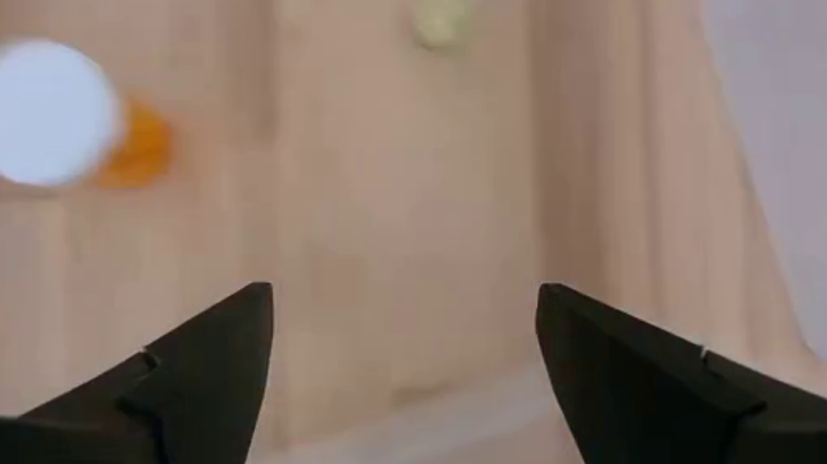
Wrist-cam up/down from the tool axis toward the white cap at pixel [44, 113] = Up
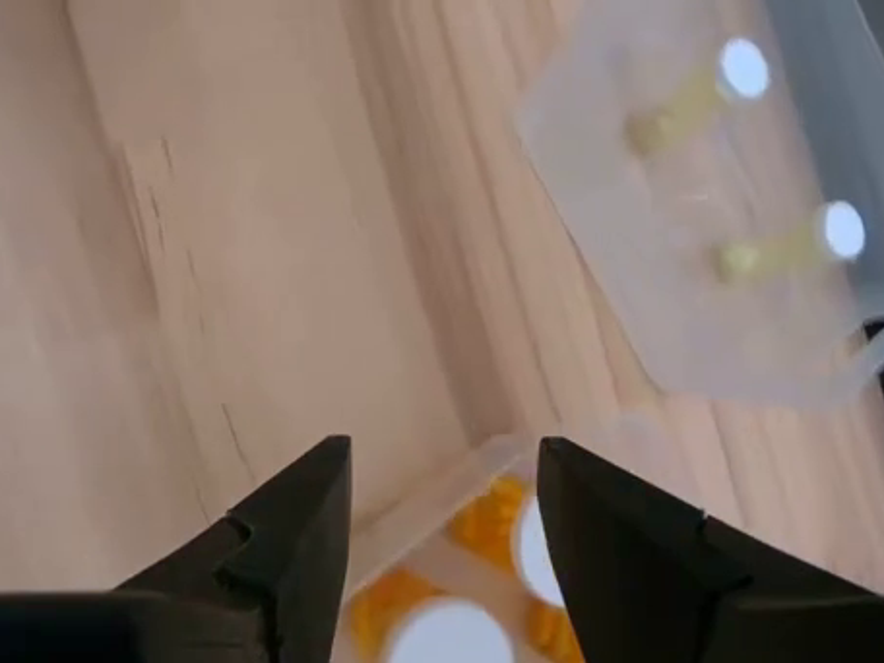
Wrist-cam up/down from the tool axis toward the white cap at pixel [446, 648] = Down
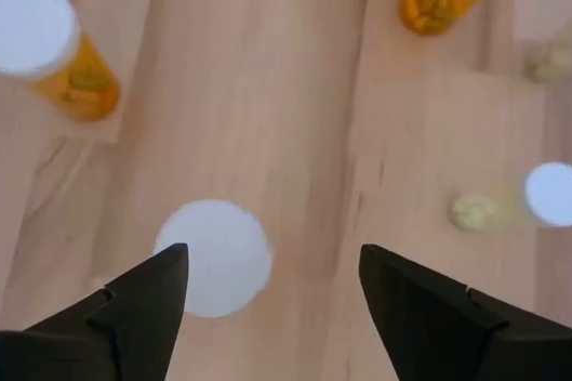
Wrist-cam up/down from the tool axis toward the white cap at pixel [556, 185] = Up
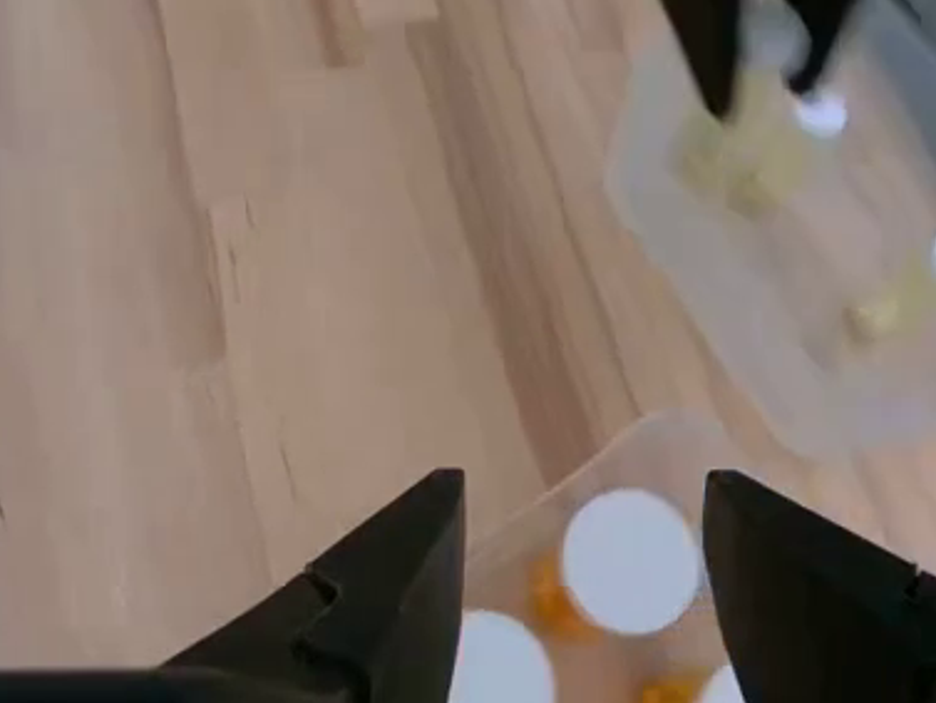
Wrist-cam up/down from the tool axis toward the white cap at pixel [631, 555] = Down
